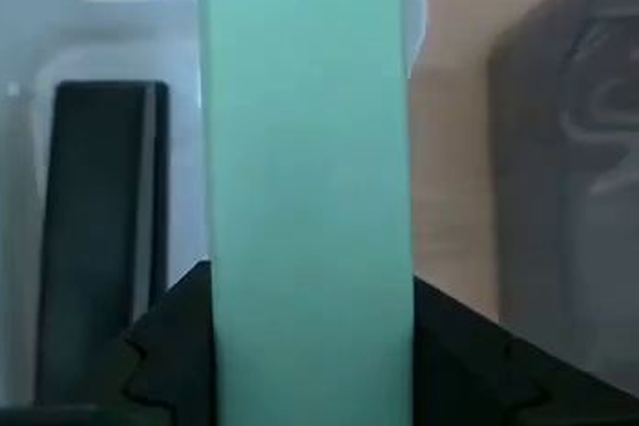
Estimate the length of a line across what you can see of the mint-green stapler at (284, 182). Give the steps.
Physical size ~ 2.7 cm
Edges: (208, 184), (409, 181)
Size in the image = sqrt((409 - 208)**2 + (184 - 181)**2) = 201 px
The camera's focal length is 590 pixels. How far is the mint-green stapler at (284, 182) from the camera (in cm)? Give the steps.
Depth = focal length * physical size / size in the image = 590 * 2.7 / 201 = 7.9 cm
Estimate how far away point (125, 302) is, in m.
0.18
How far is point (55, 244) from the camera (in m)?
0.18
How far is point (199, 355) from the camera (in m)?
0.07
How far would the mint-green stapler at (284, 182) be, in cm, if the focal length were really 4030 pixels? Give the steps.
Depth = focal length * physical size / size in the image = 4030 * 2.7 / 201 = 54.1 cm
